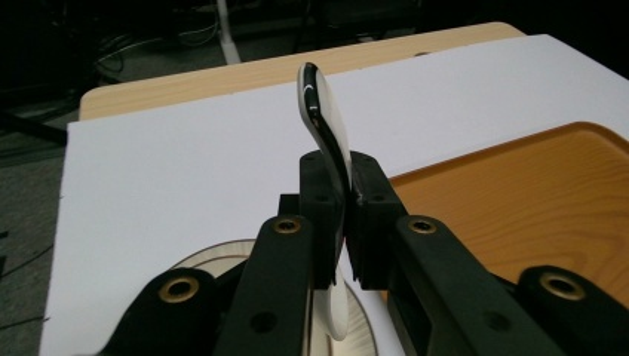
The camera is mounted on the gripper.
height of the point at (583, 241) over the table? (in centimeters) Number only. 0.0
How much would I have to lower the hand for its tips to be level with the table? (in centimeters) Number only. 18.8
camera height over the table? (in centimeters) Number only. 27.7
